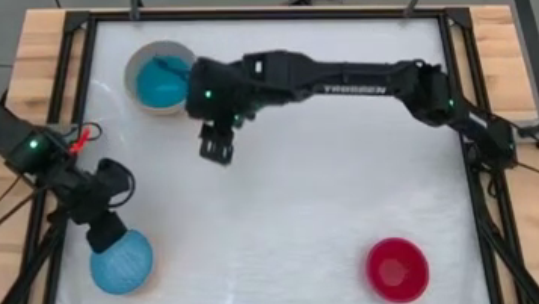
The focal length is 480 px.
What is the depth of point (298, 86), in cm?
69.2
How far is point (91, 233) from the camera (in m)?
0.784
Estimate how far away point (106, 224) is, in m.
0.789
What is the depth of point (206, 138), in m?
0.798
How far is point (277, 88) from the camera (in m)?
0.693
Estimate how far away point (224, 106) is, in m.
0.787
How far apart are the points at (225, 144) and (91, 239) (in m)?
0.263
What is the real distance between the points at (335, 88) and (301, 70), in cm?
5.8
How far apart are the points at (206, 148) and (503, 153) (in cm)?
55.3
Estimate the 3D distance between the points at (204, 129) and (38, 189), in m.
0.273
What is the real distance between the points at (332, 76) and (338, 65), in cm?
2.0
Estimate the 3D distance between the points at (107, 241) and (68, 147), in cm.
16.6
